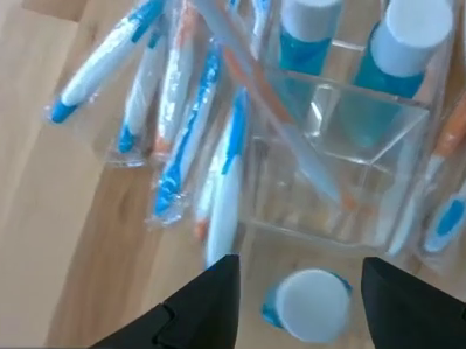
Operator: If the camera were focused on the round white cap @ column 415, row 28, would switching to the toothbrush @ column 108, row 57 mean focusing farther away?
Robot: yes
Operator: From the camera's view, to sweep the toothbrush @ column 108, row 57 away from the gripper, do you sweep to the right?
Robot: no
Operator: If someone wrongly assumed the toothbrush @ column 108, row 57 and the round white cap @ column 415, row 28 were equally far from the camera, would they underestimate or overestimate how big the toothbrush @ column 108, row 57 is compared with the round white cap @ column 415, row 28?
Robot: underestimate
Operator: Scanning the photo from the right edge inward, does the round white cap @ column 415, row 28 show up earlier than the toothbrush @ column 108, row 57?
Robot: yes
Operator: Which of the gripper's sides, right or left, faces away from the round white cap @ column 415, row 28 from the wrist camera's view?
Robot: left
